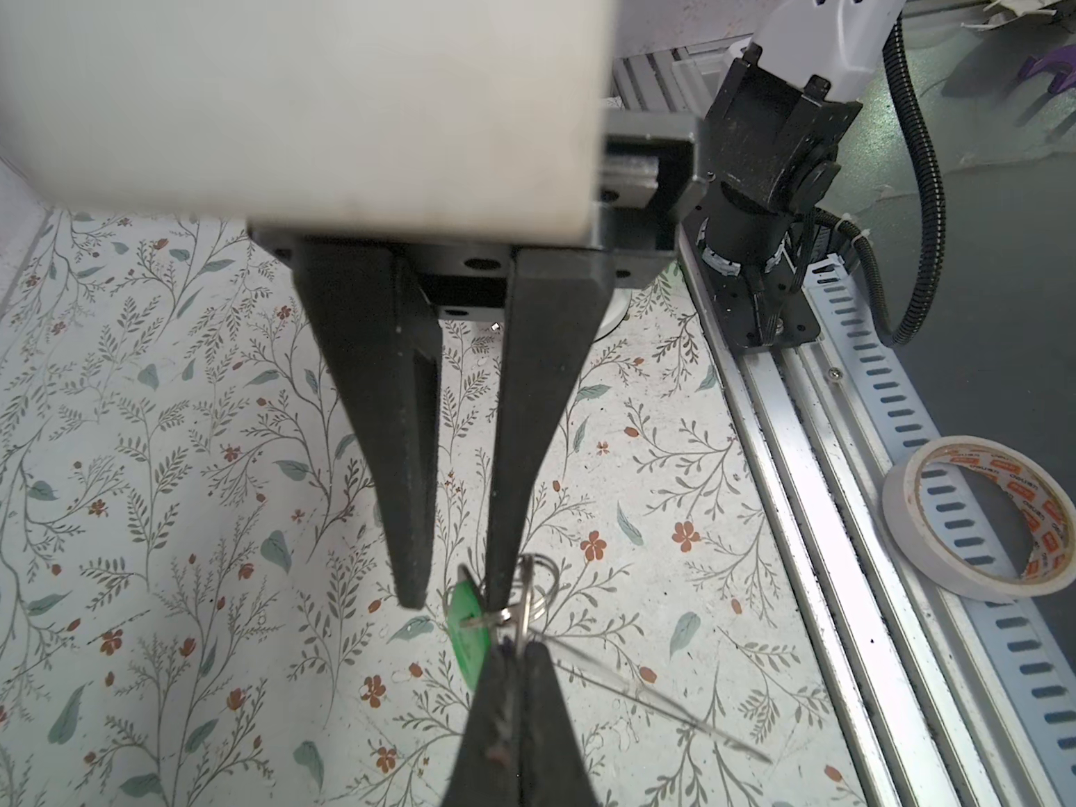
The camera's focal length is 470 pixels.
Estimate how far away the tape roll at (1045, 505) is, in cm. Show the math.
Real size ~ 9.3 cm
Opposite edges: (929, 577), (1040, 467)
Size in the image = sqrt((1040 - 929)**2 + (577 - 467)**2) = 156 px
Distance from the camera = focal length * real size / size in the image = 470 * 9.3 / 156 = 28.0 cm
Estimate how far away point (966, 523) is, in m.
0.303
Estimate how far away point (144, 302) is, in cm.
48.5
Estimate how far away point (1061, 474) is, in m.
0.312
